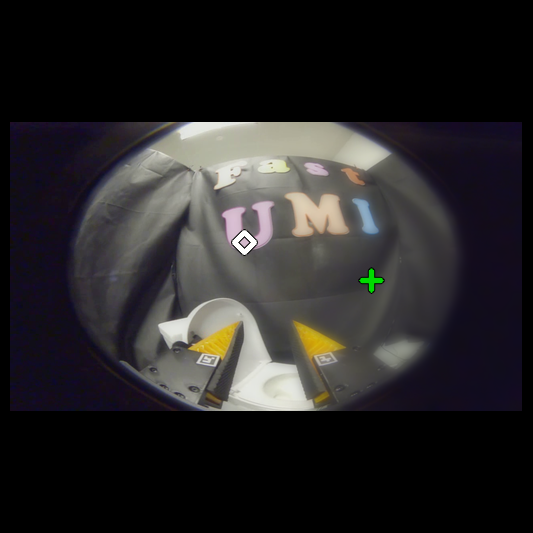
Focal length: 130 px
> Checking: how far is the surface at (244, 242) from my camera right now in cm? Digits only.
68.7
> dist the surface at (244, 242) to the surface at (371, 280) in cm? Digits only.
79.7
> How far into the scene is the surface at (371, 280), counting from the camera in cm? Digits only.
61.0
